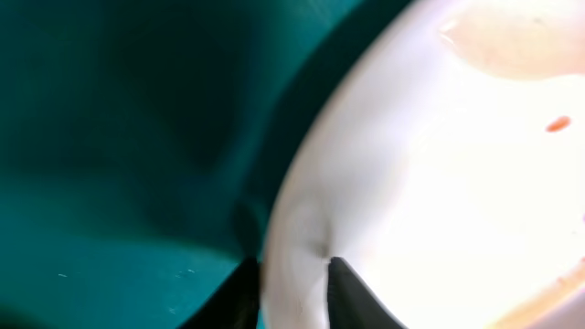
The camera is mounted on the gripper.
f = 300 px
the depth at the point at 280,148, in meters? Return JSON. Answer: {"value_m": 0.089}
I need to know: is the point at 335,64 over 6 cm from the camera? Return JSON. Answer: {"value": true}
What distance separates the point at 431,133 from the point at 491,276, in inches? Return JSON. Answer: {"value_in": 3.5}
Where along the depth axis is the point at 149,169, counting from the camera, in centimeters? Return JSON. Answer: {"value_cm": 8.2}
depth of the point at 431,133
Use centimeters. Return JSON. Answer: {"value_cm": 9.6}
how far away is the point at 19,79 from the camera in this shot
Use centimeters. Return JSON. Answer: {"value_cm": 6.7}
